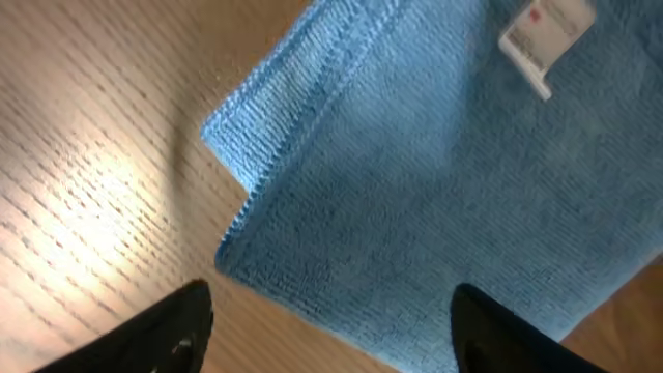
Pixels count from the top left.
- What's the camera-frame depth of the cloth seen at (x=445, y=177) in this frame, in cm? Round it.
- ~13 centimeters
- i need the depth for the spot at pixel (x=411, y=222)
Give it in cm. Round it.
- ~14 centimeters
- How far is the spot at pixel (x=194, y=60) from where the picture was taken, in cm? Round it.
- ~12 centimeters
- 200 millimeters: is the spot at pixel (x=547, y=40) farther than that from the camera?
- no
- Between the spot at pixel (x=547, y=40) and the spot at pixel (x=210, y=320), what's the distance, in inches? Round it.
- ~6 inches
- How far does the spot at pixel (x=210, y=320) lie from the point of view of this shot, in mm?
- ~97 millimeters
